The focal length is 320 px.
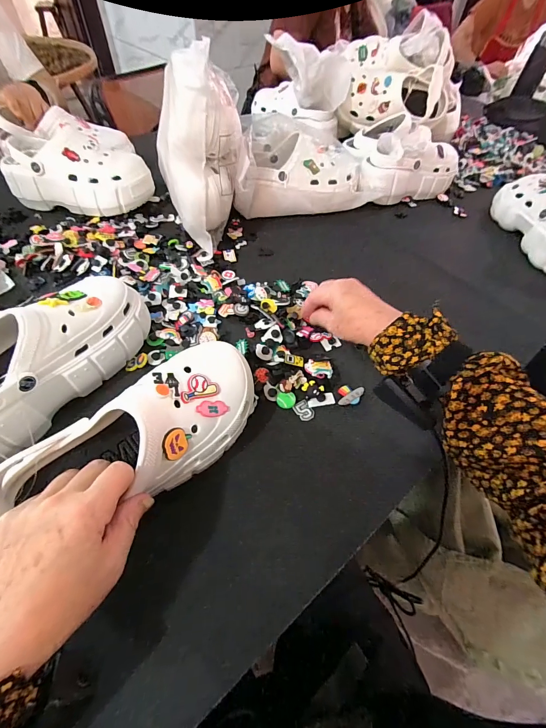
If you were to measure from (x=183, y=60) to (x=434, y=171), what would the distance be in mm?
537

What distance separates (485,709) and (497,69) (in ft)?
8.87

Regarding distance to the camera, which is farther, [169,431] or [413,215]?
[413,215]

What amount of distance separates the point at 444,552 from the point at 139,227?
1023 millimetres

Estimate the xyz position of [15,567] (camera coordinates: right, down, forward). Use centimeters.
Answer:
(-14.6, 11.5, 18.4)

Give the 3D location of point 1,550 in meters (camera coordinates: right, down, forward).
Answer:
(-0.163, 0.112, 0.194)

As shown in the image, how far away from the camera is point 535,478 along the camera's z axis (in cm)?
26.0

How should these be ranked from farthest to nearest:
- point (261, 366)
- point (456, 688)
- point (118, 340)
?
point (456, 688) → point (261, 366) → point (118, 340)

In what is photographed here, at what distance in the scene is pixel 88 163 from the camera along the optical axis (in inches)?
21.95

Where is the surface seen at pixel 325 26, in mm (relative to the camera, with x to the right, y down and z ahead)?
(183, -1180, 1135)

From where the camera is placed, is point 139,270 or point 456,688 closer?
point 139,270

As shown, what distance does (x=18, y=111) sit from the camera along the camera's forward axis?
22.97 inches

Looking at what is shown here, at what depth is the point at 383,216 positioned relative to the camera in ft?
2.22

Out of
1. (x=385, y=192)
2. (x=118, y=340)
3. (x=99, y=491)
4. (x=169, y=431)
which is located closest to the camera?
(x=99, y=491)

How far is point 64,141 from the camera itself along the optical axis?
0.55 meters

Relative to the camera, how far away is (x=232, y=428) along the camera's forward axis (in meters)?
0.32

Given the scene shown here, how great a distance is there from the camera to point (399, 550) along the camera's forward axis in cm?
90.3

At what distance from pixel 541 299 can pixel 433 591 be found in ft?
2.45

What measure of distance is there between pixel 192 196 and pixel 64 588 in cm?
49.1

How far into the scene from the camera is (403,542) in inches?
35.55

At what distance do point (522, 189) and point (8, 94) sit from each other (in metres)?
0.99

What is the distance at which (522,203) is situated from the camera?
25.09 inches

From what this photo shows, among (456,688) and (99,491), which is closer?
(99,491)
